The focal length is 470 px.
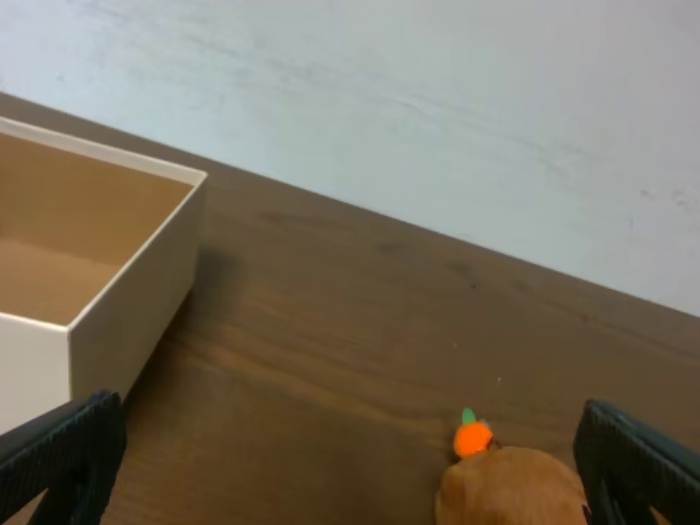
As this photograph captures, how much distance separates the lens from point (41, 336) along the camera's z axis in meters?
0.190

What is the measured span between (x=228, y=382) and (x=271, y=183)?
0.343 metres

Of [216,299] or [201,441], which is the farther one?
[216,299]

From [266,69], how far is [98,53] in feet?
0.717

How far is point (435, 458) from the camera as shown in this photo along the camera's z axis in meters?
0.314

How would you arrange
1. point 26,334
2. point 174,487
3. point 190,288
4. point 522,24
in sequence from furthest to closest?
point 522,24 > point 190,288 > point 174,487 > point 26,334

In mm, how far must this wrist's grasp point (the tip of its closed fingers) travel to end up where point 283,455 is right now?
211

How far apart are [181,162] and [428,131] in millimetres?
305

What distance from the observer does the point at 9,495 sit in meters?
0.066

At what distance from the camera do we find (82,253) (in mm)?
373

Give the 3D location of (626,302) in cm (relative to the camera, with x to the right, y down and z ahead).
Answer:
(34.8, 5.0, 59.8)

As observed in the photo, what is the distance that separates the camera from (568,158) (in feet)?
1.819

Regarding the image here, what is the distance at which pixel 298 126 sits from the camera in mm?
583

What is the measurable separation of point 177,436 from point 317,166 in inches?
15.85

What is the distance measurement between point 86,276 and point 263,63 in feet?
1.080

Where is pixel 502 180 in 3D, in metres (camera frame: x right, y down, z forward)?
(0.185, -0.100, 0.577)

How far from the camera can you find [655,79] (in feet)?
1.651

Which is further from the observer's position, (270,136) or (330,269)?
(270,136)

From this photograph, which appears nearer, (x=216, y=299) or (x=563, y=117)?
(x=216, y=299)

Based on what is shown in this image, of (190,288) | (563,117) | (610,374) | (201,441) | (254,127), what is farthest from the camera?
(254,127)

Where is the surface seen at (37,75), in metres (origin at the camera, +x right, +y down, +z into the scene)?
(-0.411, -0.246, 0.607)

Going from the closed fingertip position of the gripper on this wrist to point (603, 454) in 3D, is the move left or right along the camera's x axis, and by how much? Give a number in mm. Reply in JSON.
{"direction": "right", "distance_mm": 47}

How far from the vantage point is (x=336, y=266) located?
0.483m

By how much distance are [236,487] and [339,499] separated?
0.058m

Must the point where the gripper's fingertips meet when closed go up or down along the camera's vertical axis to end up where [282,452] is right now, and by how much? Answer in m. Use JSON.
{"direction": "down", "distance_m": 0.081}

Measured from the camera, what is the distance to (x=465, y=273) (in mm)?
547

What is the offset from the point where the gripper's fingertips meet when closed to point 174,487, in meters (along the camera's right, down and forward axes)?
(-0.092, 0.086, 0.155)
